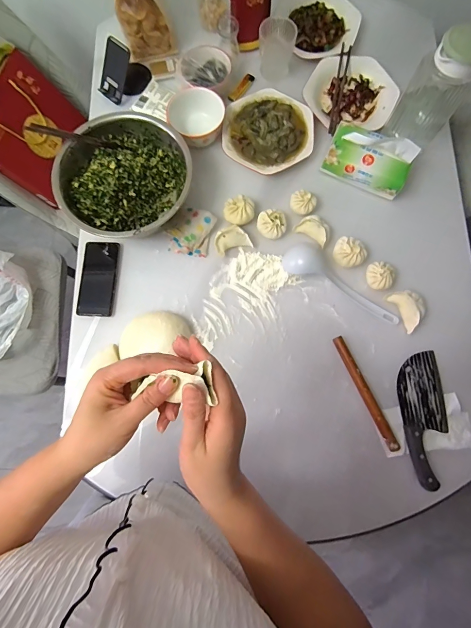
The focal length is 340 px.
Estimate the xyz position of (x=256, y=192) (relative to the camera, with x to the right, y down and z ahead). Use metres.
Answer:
(0.047, -0.277, 0.765)

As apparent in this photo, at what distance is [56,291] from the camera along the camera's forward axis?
40.46 inches

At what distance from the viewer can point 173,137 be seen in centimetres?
65.8

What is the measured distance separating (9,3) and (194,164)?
649 mm

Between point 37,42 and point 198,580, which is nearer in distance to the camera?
point 198,580

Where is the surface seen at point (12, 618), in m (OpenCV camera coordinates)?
(-0.139, 0.190, 0.209)

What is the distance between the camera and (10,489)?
11.57 inches

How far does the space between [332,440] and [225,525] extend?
0.394 m

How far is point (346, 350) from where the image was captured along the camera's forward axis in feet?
2.201

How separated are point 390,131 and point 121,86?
2.050 ft

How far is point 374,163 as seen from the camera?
27.79 inches

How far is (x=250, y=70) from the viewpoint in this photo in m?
0.837

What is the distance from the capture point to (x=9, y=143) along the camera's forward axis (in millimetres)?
888

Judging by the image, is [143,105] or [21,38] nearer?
[143,105]

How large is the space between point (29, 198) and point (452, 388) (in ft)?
3.949

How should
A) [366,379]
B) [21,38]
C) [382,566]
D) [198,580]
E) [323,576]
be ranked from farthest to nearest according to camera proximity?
[382,566] > [21,38] > [366,379] > [323,576] > [198,580]

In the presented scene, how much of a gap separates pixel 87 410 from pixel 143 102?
770mm

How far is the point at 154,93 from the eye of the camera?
797 millimetres

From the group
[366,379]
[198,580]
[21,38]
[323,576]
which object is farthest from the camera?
[21,38]

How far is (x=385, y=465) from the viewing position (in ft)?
2.062

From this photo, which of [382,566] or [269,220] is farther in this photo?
[382,566]

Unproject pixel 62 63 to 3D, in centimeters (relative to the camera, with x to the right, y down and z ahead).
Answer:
(-50.4, -72.9, 97.8)

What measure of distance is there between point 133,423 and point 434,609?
5.597ft
